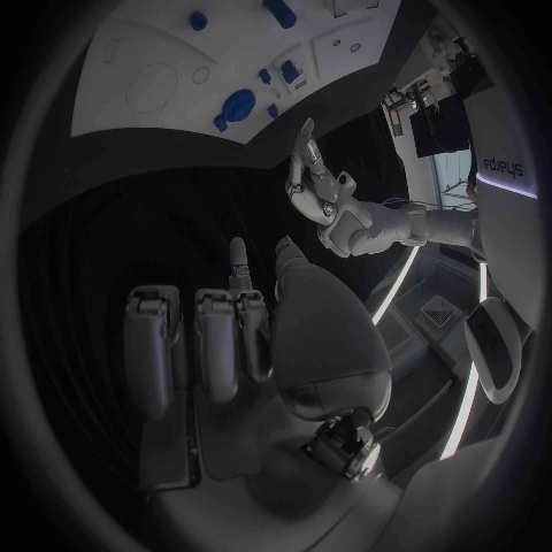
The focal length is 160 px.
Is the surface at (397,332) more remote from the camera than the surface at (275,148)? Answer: yes
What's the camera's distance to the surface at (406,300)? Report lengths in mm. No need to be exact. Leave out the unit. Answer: 2335
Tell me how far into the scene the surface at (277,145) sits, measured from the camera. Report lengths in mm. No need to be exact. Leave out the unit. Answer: 506
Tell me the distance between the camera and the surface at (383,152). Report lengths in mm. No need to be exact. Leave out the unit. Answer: 1119
